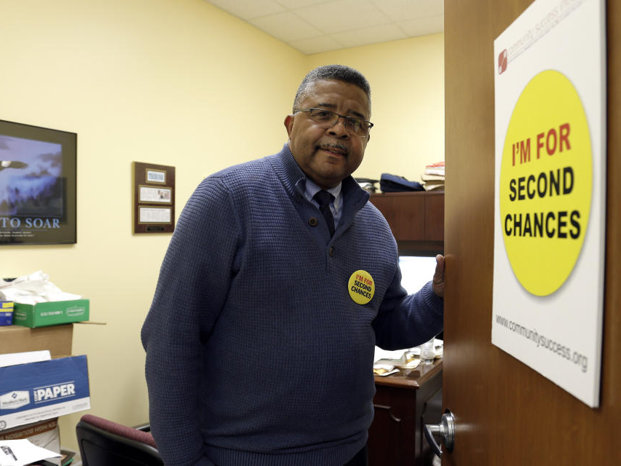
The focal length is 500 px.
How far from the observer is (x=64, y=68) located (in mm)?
2637

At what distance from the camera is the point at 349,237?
144 cm

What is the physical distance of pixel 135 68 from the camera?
3038 mm

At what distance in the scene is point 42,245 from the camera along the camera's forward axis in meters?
2.55

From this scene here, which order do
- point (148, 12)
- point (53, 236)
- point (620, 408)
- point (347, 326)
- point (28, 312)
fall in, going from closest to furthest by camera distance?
point (620, 408)
point (347, 326)
point (28, 312)
point (53, 236)
point (148, 12)

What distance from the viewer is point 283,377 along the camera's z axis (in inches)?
47.6

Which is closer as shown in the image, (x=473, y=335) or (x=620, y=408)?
(x=620, y=408)

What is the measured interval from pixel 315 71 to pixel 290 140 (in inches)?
8.1

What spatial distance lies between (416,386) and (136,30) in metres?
2.58

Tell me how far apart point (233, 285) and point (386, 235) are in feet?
1.85

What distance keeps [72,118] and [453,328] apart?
94.7 inches

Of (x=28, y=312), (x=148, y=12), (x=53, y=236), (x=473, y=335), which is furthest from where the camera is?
(x=148, y=12)

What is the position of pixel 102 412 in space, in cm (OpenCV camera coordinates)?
(-120, 104, 288)

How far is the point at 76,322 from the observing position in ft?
7.98

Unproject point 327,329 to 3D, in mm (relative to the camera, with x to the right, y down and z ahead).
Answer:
(44, 242, 1262)

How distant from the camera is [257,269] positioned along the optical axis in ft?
4.01

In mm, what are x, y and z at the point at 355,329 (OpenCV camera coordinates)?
(117, 252, 1311)

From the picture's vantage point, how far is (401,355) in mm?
2553

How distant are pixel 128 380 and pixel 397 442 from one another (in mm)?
1740

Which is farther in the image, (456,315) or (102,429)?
(102,429)

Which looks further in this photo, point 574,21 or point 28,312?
point 28,312

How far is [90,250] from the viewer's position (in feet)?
9.21

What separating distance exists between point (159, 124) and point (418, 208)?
5.81 ft
